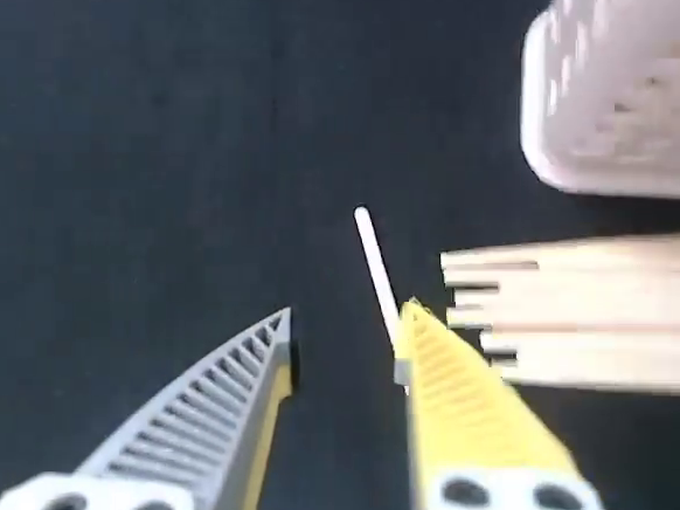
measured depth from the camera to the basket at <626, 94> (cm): 13.6
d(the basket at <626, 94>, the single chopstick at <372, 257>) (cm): 10.2
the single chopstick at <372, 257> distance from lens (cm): 20.7
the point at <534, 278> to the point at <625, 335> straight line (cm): 3.6
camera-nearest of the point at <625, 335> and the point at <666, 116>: point at <666, 116>
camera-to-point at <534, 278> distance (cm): 20.1
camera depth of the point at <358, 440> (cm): 19.8
